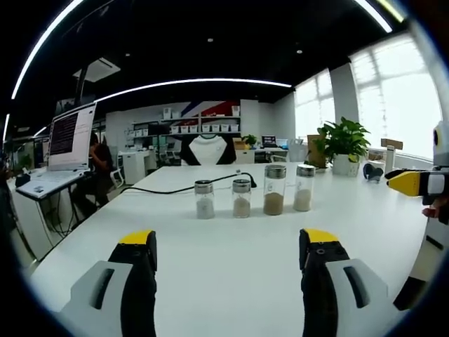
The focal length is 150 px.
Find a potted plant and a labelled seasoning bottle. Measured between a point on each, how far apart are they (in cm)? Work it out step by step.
Potted plant: pixel (344, 143), depth ≈ 66.3 cm
Labelled seasoning bottle: pixel (203, 186), depth ≈ 32.7 cm
Gap in the image plane ≈ 75.4 cm
Depth gap = 66.3 - 32.7 = 33.6 cm
Total distance = sqrt(gap in the image plane^2 + depth gap^2) = sqrt(75.4^2 + 33.6^2) = 82.5 cm
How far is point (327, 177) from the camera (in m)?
0.68
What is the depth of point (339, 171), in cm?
71.6
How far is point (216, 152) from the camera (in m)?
1.22
